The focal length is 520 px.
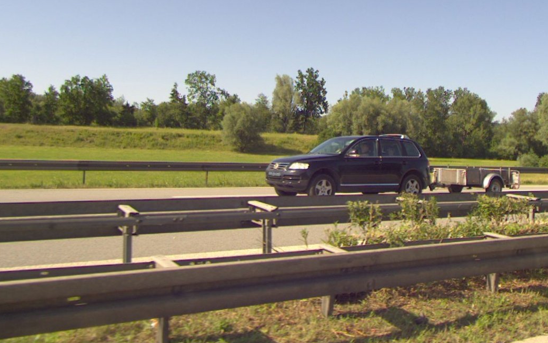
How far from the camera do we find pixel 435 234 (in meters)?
5.05

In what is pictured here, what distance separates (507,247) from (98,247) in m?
4.47

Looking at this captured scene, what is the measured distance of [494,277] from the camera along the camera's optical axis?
17.6ft

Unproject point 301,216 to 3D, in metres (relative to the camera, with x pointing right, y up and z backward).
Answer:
(0.30, -0.47, -5.68)

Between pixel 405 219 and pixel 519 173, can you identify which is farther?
pixel 519 173

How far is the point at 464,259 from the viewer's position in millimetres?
4463

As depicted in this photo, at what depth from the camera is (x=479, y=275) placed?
540 cm

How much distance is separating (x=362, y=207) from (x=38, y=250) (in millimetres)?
3653

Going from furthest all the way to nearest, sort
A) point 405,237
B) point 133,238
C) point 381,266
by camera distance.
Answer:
1. point 133,238
2. point 405,237
3. point 381,266

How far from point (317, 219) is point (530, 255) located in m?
2.16

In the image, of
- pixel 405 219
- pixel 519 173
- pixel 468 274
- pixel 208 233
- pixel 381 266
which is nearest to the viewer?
pixel 381 266

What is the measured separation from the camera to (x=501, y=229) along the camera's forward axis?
5513 millimetres

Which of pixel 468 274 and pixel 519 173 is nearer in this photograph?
pixel 468 274

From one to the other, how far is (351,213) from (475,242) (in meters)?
1.28

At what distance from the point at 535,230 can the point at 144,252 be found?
430cm

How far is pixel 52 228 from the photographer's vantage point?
175 inches

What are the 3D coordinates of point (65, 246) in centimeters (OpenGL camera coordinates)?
(-246, -85, -617)

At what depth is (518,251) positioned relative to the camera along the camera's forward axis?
15.9 feet

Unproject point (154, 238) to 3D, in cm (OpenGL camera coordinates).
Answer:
(-155, -84, -680)

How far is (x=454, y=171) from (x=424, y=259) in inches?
432

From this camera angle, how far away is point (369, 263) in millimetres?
4008

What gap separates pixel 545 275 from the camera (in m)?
5.68
